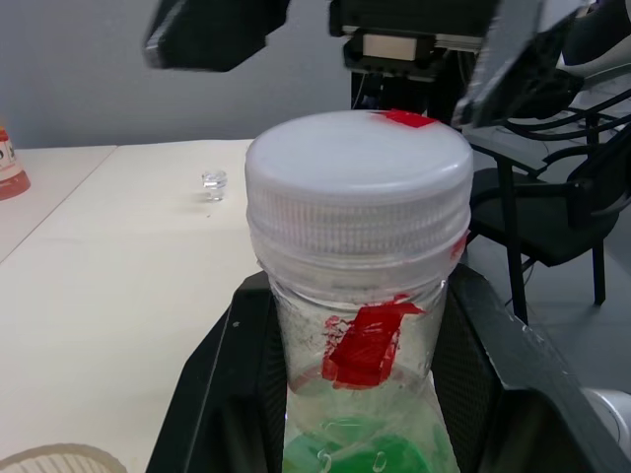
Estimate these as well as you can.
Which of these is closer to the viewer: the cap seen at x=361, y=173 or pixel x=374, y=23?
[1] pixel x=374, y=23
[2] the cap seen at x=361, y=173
[2]
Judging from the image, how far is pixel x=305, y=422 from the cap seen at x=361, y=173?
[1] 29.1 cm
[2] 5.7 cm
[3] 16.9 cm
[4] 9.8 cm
[2]
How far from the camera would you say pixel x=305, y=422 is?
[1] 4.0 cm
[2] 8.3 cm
[2]
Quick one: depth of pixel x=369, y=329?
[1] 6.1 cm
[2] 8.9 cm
[1]
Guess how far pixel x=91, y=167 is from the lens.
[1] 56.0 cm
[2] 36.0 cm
[1]
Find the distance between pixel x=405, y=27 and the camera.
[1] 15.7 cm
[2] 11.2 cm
[2]
